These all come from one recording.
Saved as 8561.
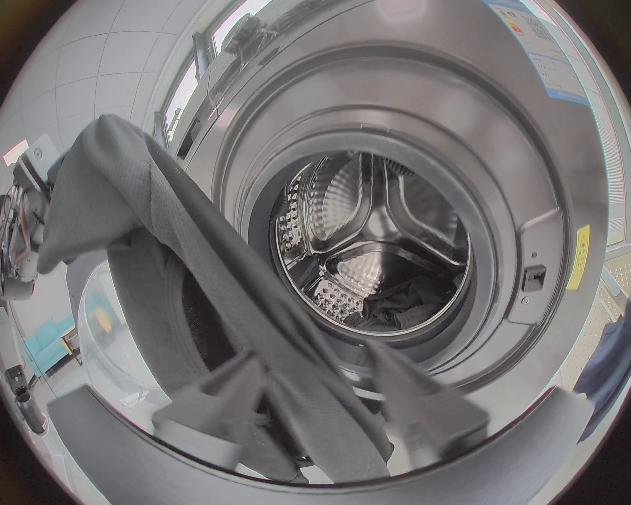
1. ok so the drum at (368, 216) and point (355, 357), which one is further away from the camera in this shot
drum at (368, 216)
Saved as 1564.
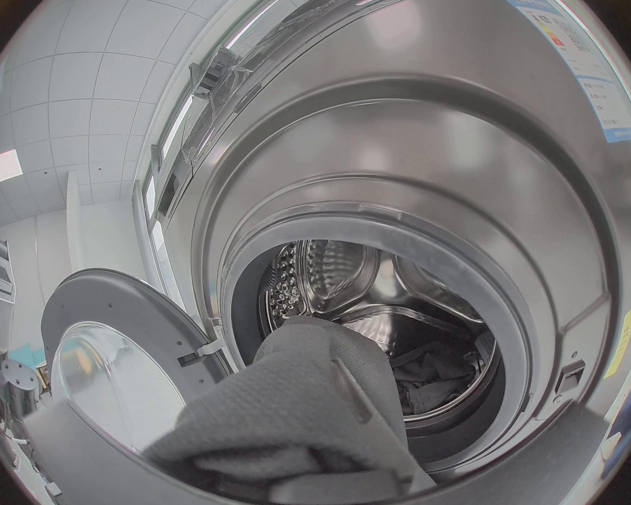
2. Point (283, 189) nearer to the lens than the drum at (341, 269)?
yes
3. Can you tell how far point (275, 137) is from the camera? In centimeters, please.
11.5
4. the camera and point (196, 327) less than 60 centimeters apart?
yes
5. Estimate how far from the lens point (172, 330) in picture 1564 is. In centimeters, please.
21.0
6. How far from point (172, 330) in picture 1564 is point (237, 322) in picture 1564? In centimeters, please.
10.8
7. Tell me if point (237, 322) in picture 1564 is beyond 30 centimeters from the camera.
no
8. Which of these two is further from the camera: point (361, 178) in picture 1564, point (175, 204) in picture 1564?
point (175, 204) in picture 1564
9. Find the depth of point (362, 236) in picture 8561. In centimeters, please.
44.4
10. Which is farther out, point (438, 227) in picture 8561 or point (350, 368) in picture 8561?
point (438, 227) in picture 8561
